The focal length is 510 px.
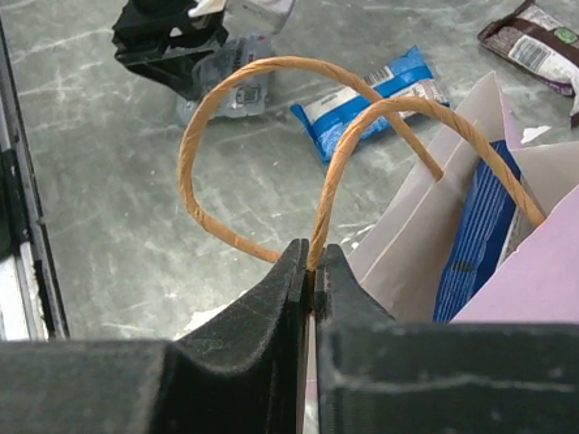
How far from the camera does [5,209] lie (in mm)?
521

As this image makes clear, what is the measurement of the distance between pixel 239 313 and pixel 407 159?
1.053 ft

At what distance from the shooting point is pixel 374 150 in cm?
41.9

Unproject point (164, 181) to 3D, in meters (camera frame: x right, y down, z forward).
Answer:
(-0.112, -0.033, 0.479)

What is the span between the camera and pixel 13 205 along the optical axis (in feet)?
1.72

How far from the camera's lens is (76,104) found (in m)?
0.55

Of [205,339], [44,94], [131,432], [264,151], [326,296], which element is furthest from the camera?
[44,94]

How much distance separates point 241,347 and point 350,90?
37.0cm

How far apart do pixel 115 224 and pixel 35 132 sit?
16.0cm

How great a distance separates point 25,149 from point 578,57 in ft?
1.73

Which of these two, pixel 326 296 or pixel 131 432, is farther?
pixel 326 296

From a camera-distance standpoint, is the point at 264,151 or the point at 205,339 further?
the point at 264,151

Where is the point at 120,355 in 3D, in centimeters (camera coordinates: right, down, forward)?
(-1.1, 0.9, 3.6)

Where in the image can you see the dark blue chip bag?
(472, 227)

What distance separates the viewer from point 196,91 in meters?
0.45

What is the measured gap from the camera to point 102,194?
49.8 cm

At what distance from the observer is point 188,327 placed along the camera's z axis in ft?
1.40

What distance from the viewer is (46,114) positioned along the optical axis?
1.829 ft
